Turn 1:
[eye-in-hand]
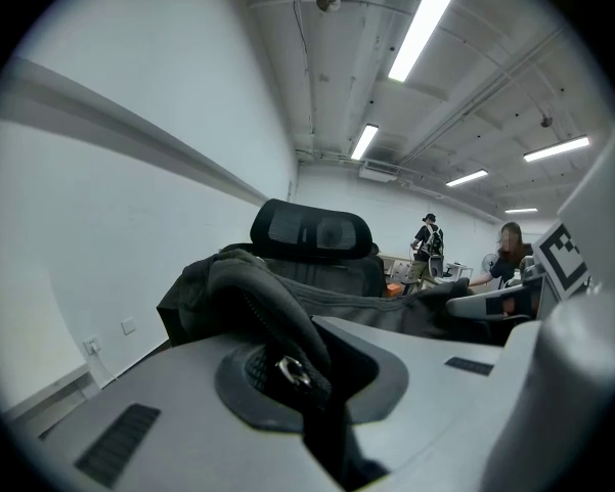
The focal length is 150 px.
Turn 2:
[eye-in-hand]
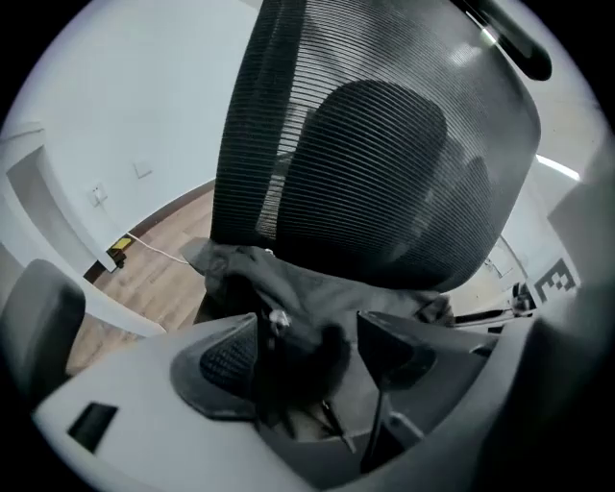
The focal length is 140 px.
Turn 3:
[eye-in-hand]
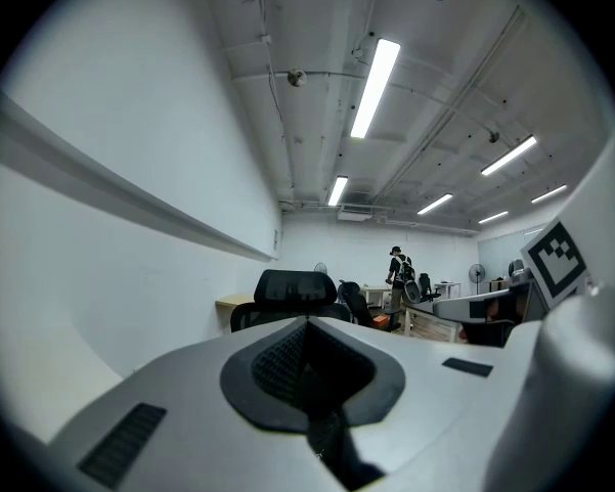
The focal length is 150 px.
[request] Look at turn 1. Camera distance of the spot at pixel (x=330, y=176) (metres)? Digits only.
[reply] 4.03
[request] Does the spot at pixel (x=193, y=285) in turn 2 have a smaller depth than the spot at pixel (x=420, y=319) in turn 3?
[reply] yes
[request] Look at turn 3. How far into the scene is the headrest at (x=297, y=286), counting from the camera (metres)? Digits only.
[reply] 0.66
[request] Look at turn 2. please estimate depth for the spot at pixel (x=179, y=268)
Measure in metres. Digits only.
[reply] 0.77
